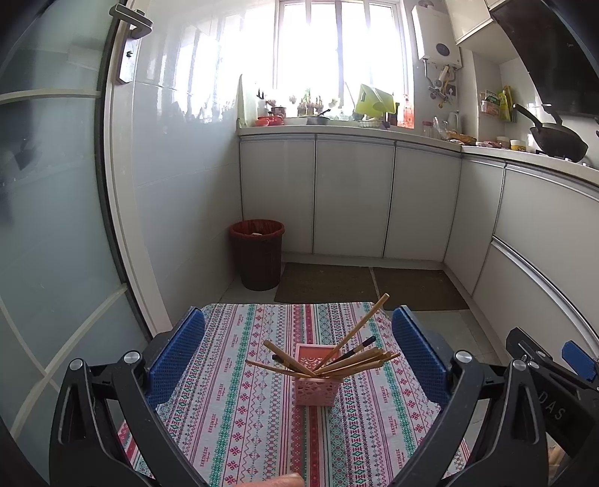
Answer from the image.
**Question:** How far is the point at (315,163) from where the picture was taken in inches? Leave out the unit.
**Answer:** 42.8

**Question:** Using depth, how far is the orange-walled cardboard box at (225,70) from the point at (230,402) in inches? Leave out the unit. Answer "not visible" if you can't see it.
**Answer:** not visible

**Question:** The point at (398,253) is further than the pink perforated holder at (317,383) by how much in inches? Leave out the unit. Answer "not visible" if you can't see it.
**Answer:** 36.4

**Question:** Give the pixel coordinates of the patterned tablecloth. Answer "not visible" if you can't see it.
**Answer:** (239,412)

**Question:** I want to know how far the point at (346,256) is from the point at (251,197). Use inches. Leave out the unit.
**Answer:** 24.3

